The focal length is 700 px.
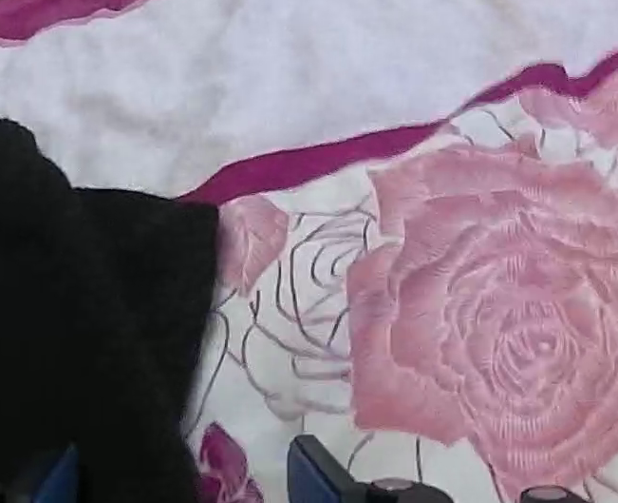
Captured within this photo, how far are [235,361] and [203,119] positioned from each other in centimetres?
12.3

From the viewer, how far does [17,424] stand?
0.505 ft

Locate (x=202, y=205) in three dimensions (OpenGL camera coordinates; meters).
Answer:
(-0.034, 0.015, -0.223)

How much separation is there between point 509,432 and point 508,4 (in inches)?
8.79

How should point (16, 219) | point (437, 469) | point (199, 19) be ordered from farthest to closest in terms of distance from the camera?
point (199, 19) > point (16, 219) > point (437, 469)

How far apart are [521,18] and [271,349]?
20.3cm

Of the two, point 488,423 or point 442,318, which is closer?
point 488,423

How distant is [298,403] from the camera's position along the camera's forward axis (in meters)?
0.169

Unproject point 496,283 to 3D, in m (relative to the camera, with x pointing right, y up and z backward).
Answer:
(0.051, -0.008, -0.187)

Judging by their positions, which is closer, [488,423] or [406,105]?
[488,423]

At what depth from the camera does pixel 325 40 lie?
0.302m

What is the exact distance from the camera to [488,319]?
0.589 ft

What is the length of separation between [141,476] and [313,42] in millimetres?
218

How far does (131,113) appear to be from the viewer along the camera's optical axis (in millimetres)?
288

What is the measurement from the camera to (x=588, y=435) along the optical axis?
0.488 feet

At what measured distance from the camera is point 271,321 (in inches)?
7.46

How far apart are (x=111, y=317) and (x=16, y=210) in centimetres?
7.7

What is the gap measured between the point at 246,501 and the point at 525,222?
4.52 inches

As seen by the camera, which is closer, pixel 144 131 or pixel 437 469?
pixel 437 469

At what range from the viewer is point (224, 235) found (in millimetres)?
219

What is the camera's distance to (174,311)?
0.626 ft

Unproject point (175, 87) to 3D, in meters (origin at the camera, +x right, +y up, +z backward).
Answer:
(-0.057, 0.072, -0.297)

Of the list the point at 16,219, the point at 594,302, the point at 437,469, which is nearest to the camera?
the point at 437,469
